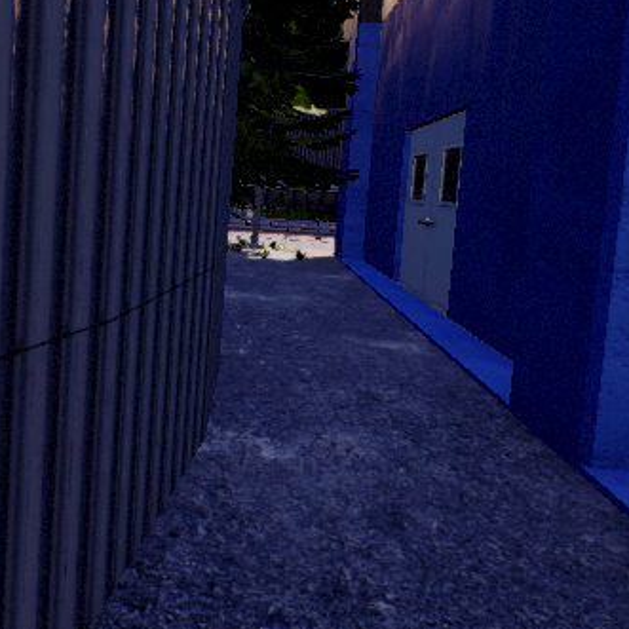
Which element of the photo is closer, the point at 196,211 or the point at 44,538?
the point at 44,538

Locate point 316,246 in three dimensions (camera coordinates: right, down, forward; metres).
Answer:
(-0.03, -1.83, 15.61)

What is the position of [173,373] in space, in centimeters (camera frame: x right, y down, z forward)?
(-63, 24, 265)

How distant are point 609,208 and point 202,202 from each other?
2.14m

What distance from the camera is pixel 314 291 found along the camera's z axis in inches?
349

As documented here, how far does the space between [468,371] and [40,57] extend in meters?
4.56

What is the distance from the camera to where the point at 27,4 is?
4.07 feet

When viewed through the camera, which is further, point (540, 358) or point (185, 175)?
point (540, 358)

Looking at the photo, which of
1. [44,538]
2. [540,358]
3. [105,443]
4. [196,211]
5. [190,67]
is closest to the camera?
[44,538]

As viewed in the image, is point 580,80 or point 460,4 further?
point 460,4

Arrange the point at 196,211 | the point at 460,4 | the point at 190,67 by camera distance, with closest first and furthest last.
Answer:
1. the point at 190,67
2. the point at 196,211
3. the point at 460,4

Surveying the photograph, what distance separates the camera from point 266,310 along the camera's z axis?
7.19 m

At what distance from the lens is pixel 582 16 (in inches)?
142

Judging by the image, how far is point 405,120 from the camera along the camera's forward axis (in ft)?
32.7

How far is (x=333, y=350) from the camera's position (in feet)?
18.7

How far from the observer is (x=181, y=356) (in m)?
2.75

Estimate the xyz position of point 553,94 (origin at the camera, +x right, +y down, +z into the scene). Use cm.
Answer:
(150, -142, 394)

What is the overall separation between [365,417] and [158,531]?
6.03 ft

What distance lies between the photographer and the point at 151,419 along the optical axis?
2.38 meters

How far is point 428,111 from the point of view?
8636mm

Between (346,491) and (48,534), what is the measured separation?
167cm

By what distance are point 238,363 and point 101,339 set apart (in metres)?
3.18

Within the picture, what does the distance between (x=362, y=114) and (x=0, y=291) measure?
12.3 m
